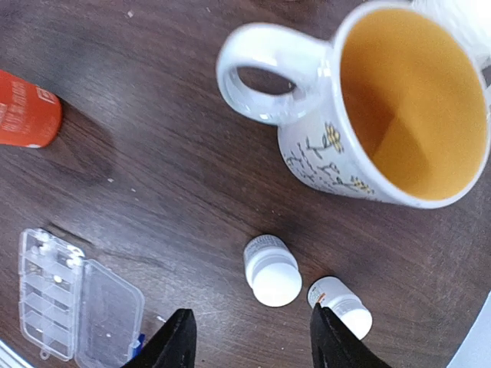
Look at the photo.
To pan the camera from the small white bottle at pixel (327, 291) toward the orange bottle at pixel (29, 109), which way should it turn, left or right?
Left.
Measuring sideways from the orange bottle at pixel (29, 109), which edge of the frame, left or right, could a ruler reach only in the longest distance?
Right.
